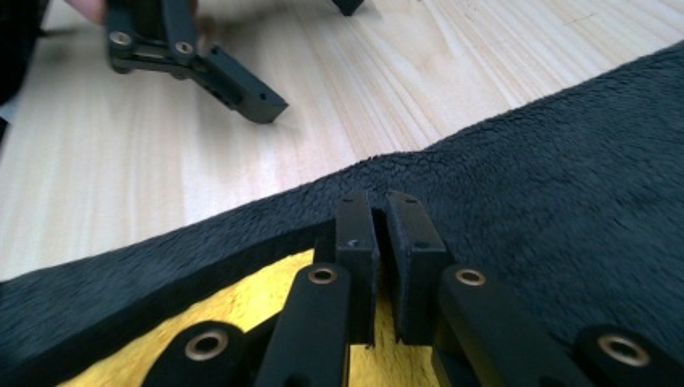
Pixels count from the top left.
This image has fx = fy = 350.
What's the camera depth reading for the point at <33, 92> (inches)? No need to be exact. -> 9
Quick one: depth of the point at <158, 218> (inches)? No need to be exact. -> 6
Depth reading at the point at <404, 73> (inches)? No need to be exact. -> 7
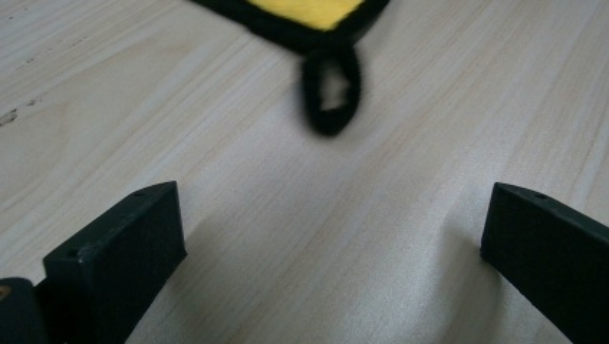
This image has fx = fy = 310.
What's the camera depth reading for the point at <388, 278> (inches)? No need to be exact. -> 4
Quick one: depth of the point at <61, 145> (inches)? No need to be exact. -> 4
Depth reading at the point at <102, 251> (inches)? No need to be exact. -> 2
